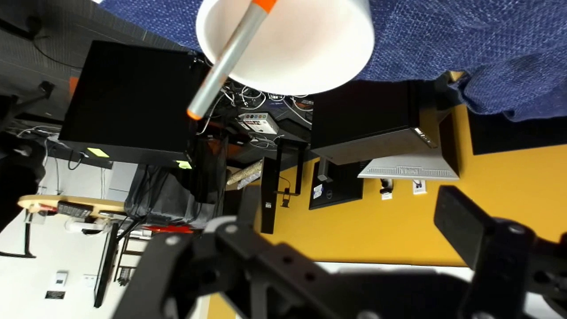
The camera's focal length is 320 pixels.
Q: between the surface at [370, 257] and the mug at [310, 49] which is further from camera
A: The surface at [370, 257].
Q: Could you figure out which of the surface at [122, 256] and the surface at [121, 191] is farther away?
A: The surface at [121, 191].
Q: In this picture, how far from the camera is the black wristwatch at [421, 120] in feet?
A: Not in frame.
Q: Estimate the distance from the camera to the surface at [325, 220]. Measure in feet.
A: 7.4 ft.
